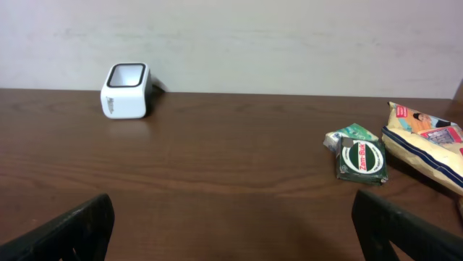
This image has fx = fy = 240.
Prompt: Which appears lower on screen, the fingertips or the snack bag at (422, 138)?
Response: the fingertips

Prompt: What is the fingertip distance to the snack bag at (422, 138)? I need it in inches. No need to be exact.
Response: 14 inches

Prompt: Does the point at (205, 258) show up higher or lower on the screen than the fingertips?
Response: lower

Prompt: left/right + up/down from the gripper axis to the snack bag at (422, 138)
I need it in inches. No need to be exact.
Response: right by 10 inches and down by 3 inches

